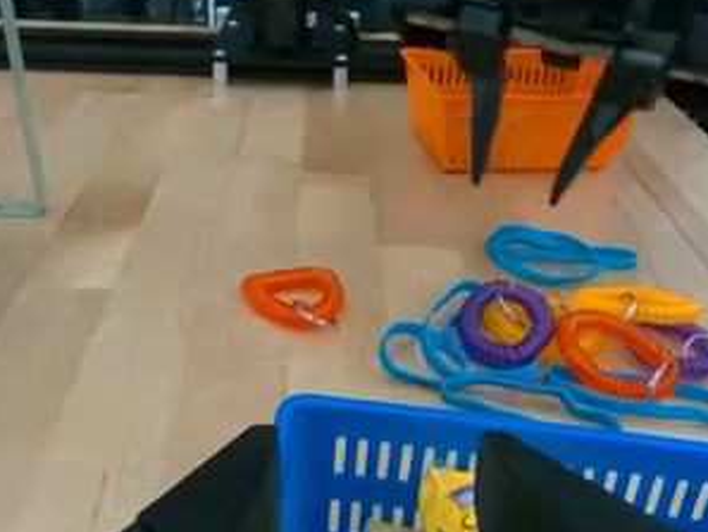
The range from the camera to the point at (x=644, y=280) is 17.0 inches.
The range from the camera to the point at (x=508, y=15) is 16.3 inches.
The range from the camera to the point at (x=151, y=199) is 19.3 inches.
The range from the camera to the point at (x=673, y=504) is 10.0 inches.
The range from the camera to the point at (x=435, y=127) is 21.7 inches.
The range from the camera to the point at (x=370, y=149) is 22.5 inches.
